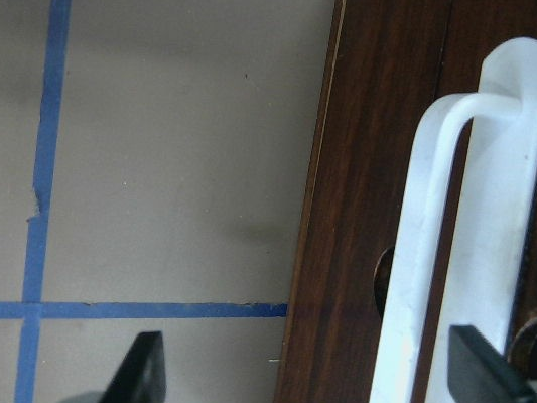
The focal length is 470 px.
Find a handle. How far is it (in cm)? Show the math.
Pixel: (511, 102)
Edge pixels: (401, 214), (524, 236)
Span in pixels = sqrt((524 - 401)**2 + (236 - 214)**2) = 125 px
Real span ~ 4.0 cm
Depth = focal length * real span / span in pixels = 470 * 4.0 / 125 = 15.0 cm
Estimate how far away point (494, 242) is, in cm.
15.9
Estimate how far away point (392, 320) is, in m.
0.160
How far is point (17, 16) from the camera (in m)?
0.248
